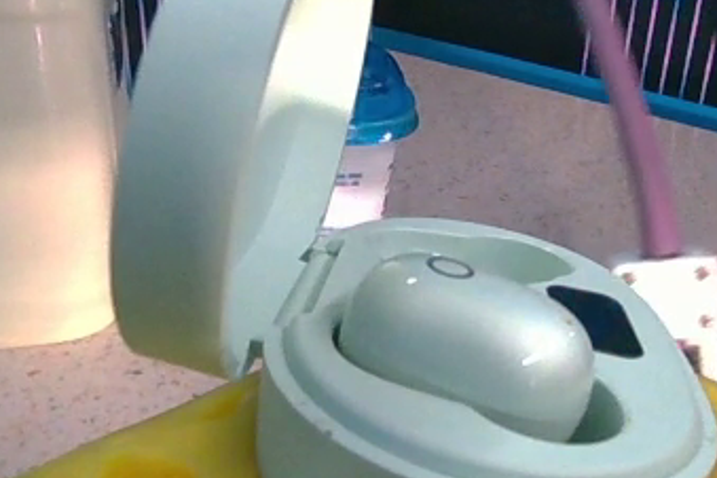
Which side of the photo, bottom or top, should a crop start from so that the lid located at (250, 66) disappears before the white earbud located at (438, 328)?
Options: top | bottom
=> top
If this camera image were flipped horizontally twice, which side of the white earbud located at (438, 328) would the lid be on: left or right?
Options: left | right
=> left
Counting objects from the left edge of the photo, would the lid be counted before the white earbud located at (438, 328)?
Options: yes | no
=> yes
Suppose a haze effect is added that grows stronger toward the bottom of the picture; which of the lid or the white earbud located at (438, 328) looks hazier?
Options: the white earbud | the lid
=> the white earbud
